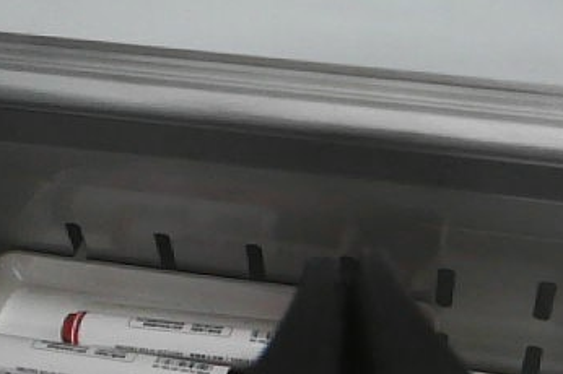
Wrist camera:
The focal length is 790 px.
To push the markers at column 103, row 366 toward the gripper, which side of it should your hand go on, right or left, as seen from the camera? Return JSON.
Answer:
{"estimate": "left"}
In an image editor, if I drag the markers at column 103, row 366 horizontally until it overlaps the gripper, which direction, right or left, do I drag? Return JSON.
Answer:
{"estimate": "right"}
